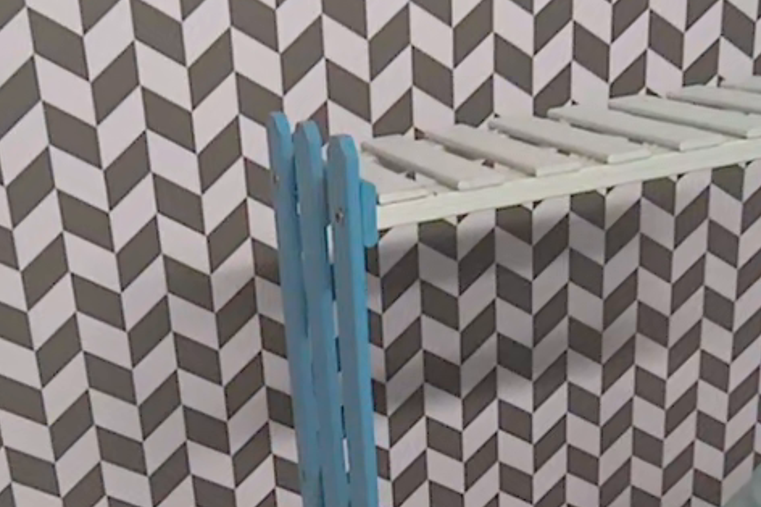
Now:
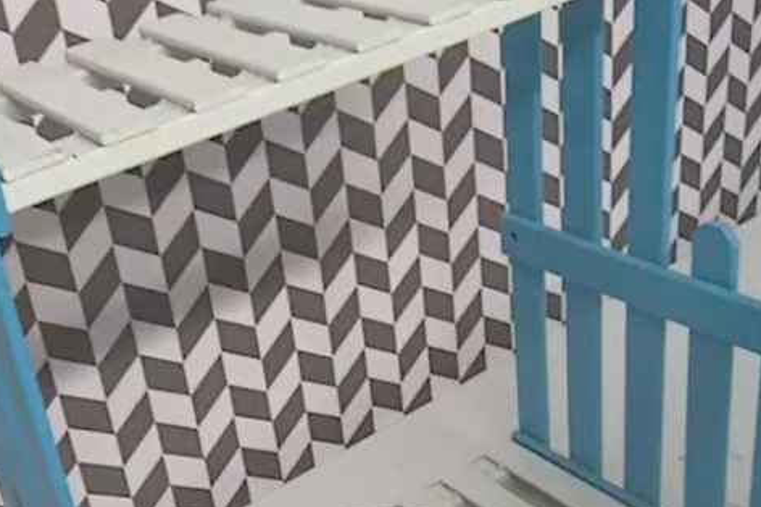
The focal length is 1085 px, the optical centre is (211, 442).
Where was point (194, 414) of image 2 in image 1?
[463, 480]
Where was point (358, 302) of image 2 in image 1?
[632, 412]
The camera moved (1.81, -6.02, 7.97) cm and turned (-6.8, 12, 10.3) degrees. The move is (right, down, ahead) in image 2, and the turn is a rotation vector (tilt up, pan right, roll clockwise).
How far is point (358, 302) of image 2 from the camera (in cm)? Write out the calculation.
Match in image 1: (632, 412)
Lens distortion: small, but non-square pixels can throw off triangulation
Depth ≈ 65.8 cm
